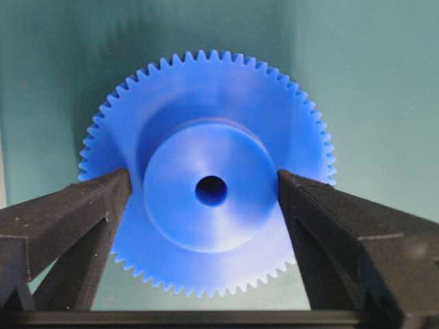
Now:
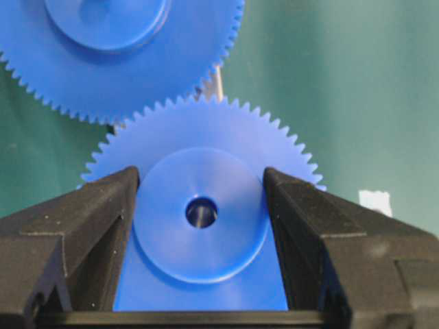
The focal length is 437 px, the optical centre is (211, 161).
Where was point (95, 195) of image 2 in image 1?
on the gripper
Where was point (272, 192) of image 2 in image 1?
on the gripper
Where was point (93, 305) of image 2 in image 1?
on the gripper
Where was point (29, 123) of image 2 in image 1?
out of view
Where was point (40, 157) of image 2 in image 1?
out of view
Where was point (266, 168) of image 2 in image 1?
moved
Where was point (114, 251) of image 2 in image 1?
moved
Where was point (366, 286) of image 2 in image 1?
on the gripper
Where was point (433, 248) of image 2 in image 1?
on the gripper
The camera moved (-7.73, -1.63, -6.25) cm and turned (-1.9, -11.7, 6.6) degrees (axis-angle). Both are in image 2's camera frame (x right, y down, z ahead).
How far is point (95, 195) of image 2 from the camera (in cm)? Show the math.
In image 1: it moves with the camera, so can't triangulate
Depth by eye ≈ 11.6 cm
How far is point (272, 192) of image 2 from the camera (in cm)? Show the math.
In image 1: it moves with the camera, so can't triangulate
Depth by eye ≈ 13.5 cm
